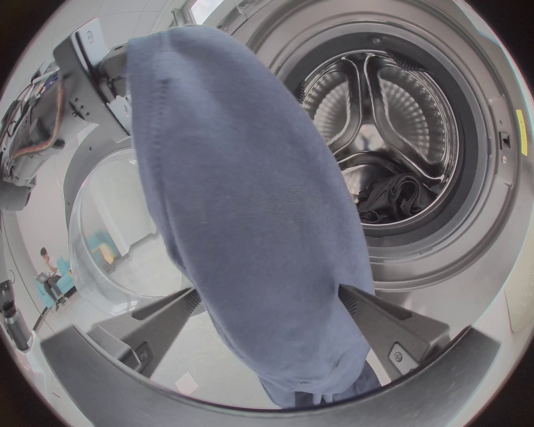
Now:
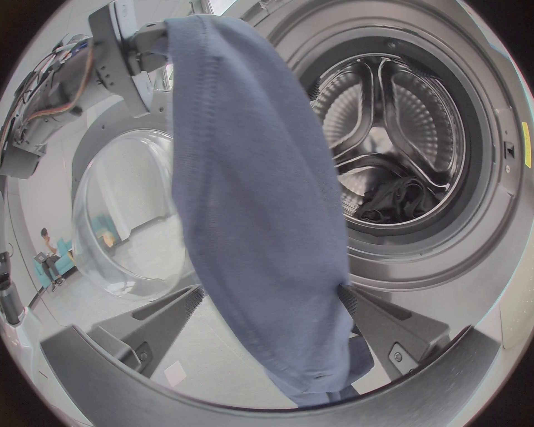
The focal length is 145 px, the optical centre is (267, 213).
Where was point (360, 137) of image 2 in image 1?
[351, 135]
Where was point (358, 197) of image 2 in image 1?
[353, 196]
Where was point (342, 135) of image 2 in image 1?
[332, 135]
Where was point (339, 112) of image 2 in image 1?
[328, 112]
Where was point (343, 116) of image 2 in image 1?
[332, 115]
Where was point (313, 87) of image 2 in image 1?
[298, 89]
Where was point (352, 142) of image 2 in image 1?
[343, 141]
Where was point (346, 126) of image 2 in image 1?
[336, 126]
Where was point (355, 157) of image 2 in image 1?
[347, 157]
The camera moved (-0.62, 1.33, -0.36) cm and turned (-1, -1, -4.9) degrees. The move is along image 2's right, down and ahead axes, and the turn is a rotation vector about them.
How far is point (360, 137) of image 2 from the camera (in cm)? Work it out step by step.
Same point in image 1: (351, 135)
Lens distortion: too large to triangulate
Depth by eye ≈ 34.9 cm
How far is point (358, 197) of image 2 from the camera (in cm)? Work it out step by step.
Same point in image 1: (353, 196)
Lens distortion: too large to triangulate
Depth by eye ≈ 44.1 cm
